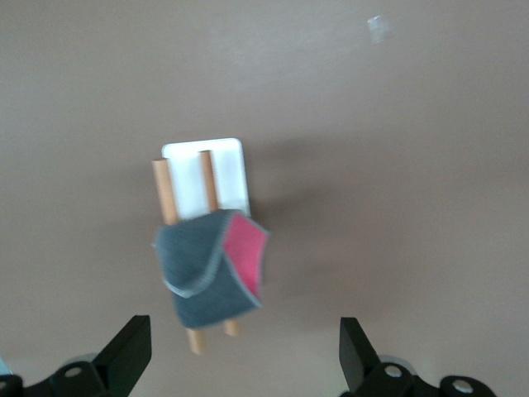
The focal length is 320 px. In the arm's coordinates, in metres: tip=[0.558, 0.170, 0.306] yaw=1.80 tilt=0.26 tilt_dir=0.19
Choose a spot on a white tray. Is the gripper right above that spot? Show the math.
White tray: at (183, 155)
Where the gripper would land: (261, 171)
Gap right in the picture: about -0.107 m
Gap up in the picture: about 0.027 m
Picture right, in the arm's axes = (cos(yaw), sin(yaw)) = (cos(1.80), sin(1.80)) = (-0.227, 0.974)
Picture up, in the arm's axes = (-sin(yaw), cos(yaw)) = (-0.974, -0.227)
Move = gap right * picture right + gap up * picture up = -0.107 * (-0.227, 0.974) + 0.027 * (-0.974, -0.227) = (-0.002, -0.110) m
Target = tip + move = (0.558, 0.170) + (-0.002, -0.110) = (0.556, 0.060) m
Distance to move = sqrt((-0.002)^2 + (-0.110)^2) = 0.110 m
Lined up (within 0.02 m)? 0.110 >= 0.02, so no
